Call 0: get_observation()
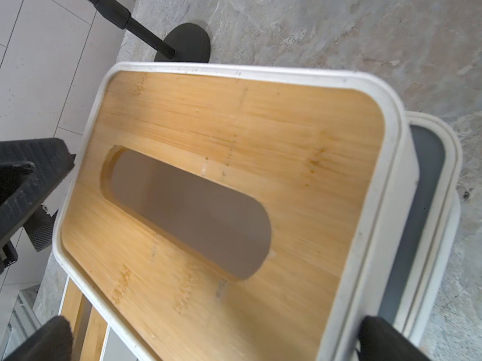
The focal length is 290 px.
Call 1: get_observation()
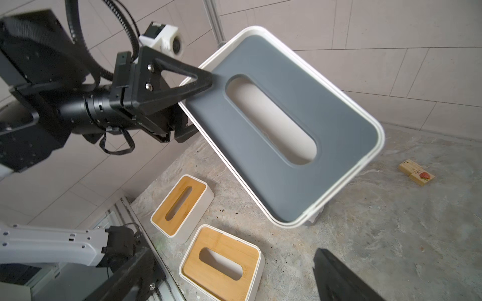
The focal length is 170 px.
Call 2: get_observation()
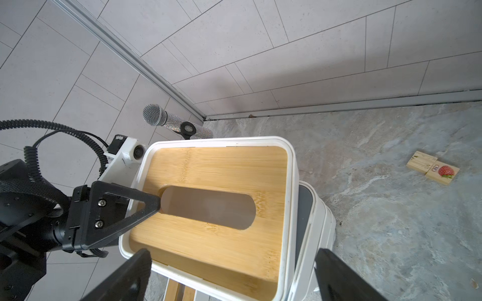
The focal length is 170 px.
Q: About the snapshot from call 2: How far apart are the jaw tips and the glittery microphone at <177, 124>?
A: The glittery microphone at <177, 124> is 42.3 cm away.
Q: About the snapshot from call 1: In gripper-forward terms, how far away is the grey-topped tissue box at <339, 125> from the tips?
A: Around 10.0 cm to go.
